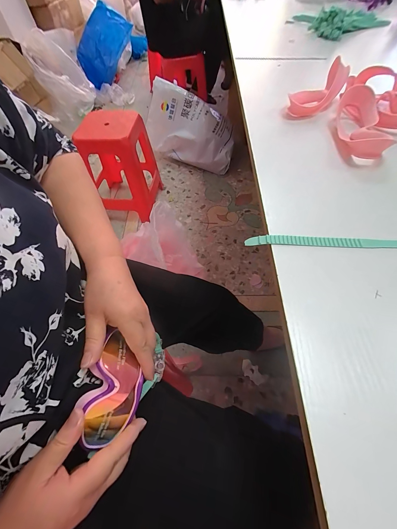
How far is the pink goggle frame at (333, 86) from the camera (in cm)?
43.0
